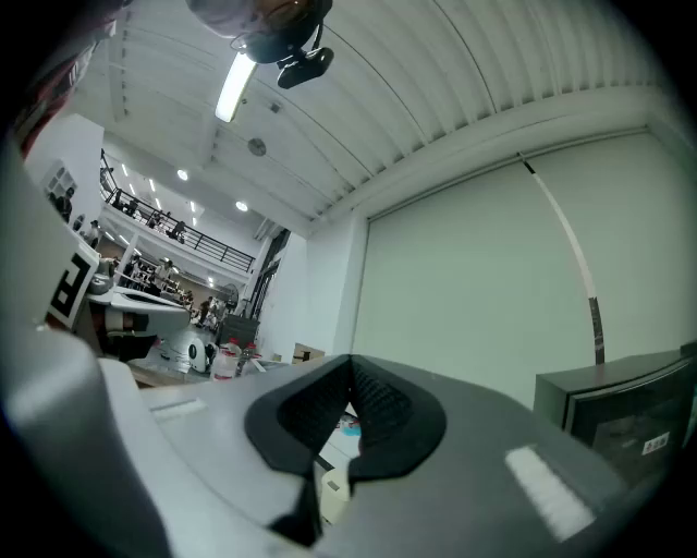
Q: Find the real distance, not the image one, between the spot at column 264, row 363 and the spot at column 422, row 154. Report lengths in cm. Round it. Use a full sentence.
A: The vector from the spot at column 264, row 363 to the spot at column 422, row 154 has a length of 246 cm.
Q: Quick one: depth of the spot at column 290, row 269, in cm? Round it. Use a full sentence.
A: Measured from the camera, the spot at column 290, row 269 is 280 cm away.
Q: From the viewpoint of this shot, is the spot at column 249, row 180 under 120 cm away?
A: nope
Q: Need to know the nearer one: the spot at column 392, row 183 or the spot at column 264, row 363. Use a full sentence.
A: Between the spot at column 392, row 183 and the spot at column 264, row 363, the one more in the foreground is the spot at column 264, row 363.
Q: Kindly provide the distance between the spot at column 257, row 219 and the spot at column 249, row 180. Report lengths in cm. Round it. Use a full sentence.
A: distance from the spot at column 257, row 219 to the spot at column 249, row 180 is roughly 453 cm
Q: Depth of the spot at column 257, row 219 from the viewer, in cm? Round it. Use a full sentence.
A: From the lens, the spot at column 257, row 219 is about 576 cm away.
